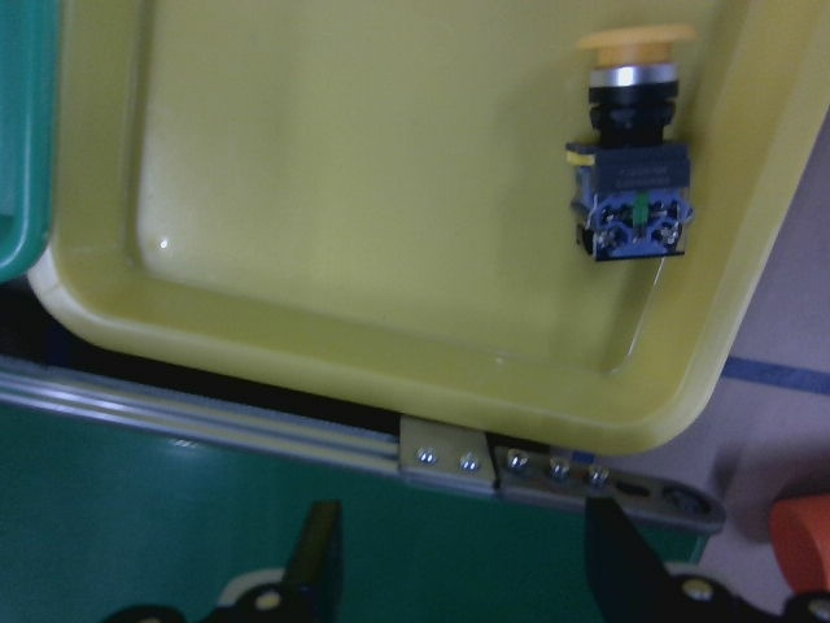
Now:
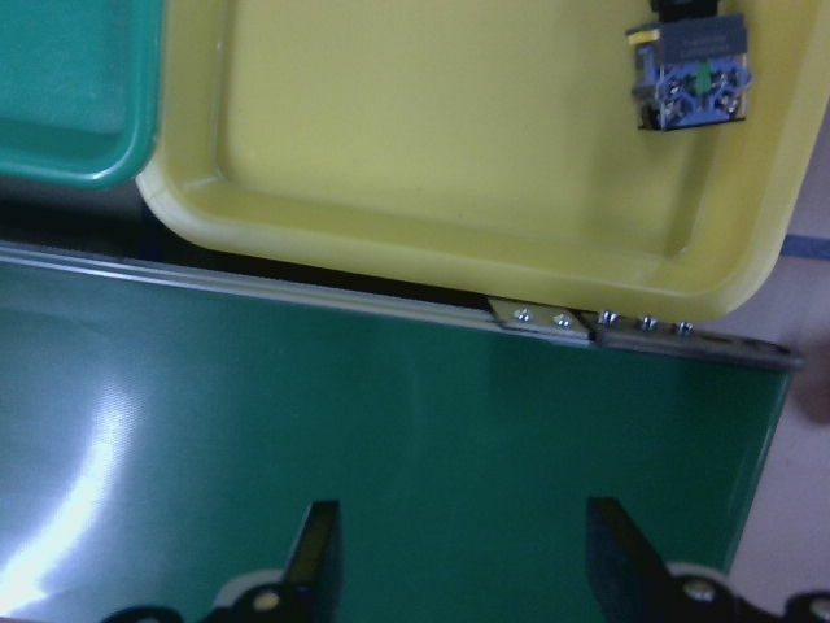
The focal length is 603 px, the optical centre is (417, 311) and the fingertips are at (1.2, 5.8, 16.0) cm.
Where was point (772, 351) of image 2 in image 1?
[691, 506]
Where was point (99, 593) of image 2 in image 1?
out of view
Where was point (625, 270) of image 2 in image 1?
[552, 393]
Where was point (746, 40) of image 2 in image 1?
[689, 173]
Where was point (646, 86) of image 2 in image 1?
[583, 204]
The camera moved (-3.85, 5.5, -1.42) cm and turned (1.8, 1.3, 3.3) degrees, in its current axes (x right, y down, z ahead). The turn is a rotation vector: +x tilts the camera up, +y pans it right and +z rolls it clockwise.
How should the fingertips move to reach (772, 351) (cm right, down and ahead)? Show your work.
Match in image 1: (691, 506)
Lens distortion: small
Without the rotation = (691, 506) rotated by (-1.8, -1.3, -3.3) degrees = (689, 509)
Shift in y = 509 - 351 = 158 px
Pixels from centre = 509 - 311 = 198 px
Depth = (focal length × move down - pixels from centre × move ahead) / shift = (603 × 5.5 - 198 × (-1.42)) / 158 = (3316.5 - (-281.16)) / 158 = 3597.66 / 158 = 22.8 cm
Right of the camera = (x - centre x) × depth / focal length = (772 - 417) × 22.8 / 603 = 13.4 cm
Down from the camera = (y - centre y) × depth / focal length = (351 - 311) × 22.8 / 603 = 1.5 cm
Offset = (right, down, depth) - fingertips = (13.4, 1.5, 22.8) - (1.2, 5.8, 16.0) = (12.2, -4.3, 6.8) cm
Is that point where the fingertips would close? no
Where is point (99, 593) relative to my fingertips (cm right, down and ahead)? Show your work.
Match in image 1: out of view, so can't triangulate
Depth ≈ 24.2 cm
Right of the camera = (x - centre x) × depth / focal length = (99 - 417) × 24.2 / 603 = -12.8 cm
Down from the camera = (y - centre y) × depth / focal length = (593 - 311) × 24.2 / 603 = 11.3 cm
Offset = (right, down, depth) - fingertips = (-12.8, 11.3, 24.2) - (1.2, 5.8, 16.0) = (-14.0, 5.5, 8.2) cm
Is that point where the fingertips would close? no
